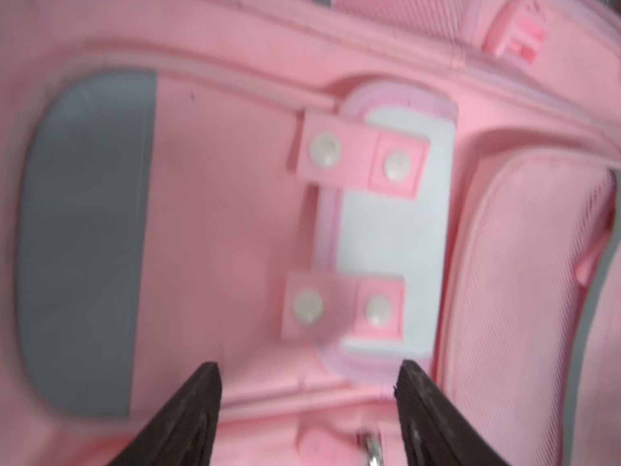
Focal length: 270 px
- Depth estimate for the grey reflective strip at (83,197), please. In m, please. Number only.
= 0.087
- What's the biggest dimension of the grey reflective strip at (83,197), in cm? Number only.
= 10.2
